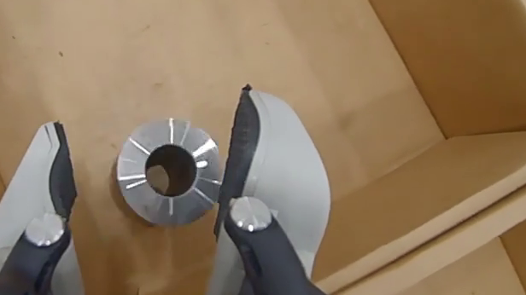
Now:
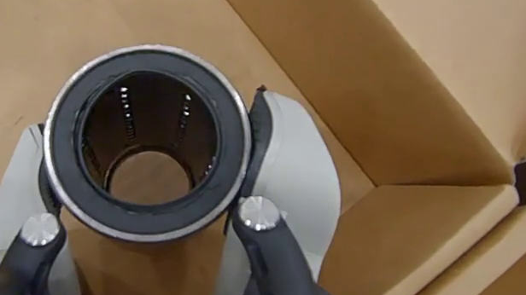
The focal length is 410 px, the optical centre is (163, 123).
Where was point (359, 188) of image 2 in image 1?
[424, 141]
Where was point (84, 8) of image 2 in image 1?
out of view
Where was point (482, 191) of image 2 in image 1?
out of view
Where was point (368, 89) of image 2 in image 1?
[469, 44]
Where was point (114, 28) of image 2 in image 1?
out of view
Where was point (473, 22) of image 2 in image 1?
out of view
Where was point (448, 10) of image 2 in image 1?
out of view
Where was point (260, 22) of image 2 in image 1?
out of view
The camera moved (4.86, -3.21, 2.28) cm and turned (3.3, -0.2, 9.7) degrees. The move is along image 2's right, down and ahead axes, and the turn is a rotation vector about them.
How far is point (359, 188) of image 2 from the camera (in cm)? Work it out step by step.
Same point in image 1: (424, 141)
Lens distortion: too large to triangulate
Depth by eye ≈ 17.0 cm
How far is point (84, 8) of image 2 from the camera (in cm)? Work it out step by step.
Same point in image 1: out of view, so can't triangulate
Depth by eye ≈ 18.6 cm
